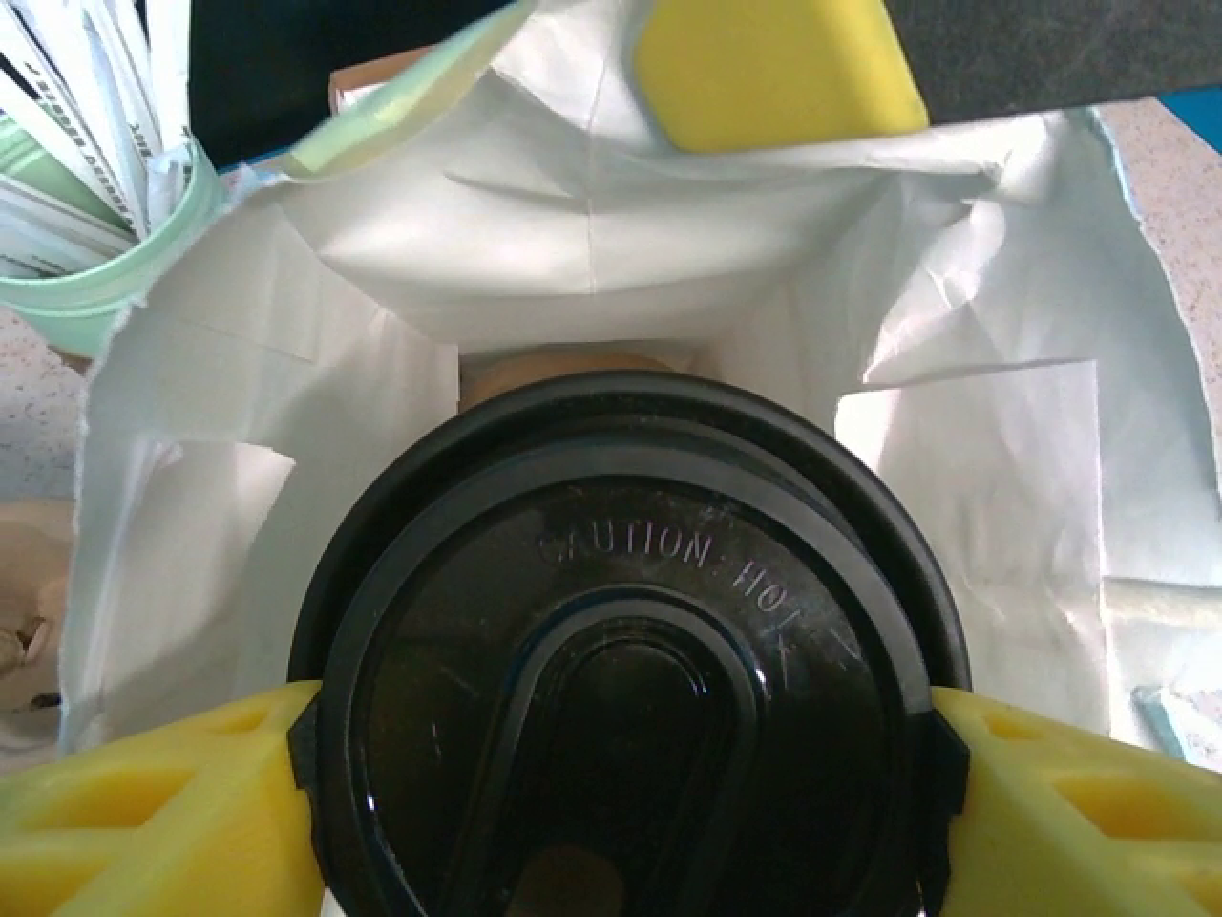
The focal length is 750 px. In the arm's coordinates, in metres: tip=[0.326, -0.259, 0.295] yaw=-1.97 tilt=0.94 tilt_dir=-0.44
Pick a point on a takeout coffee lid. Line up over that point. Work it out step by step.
Takeout coffee lid: at (631, 660)
Where the gripper would land: (621, 730)
Gap right in the image ≈ 0.000 m
Gap up in the image ≈ 0.007 m
Image right, in the arm's axes = (cos(yaw), sin(yaw)) = (cos(-1.97), sin(-1.97)) = (-0.389, -0.921)
Image up, in the arm's axes = (-sin(yaw), cos(yaw)) = (0.921, -0.389)
Move = gap right * image right + gap up * image up = 0.000 * (-0.389, -0.921) + 0.007 * (0.921, -0.389) = (0.006, -0.003) m
Goal = tip + move = (0.326, -0.259) + (0.006, -0.003) = (0.332, -0.262) m
Distance to move = sqrt(0.006^2 + (-0.003)^2) = 0.007 m
Lined up already (within 0.02 m)? 0.007 < 0.02, so yes
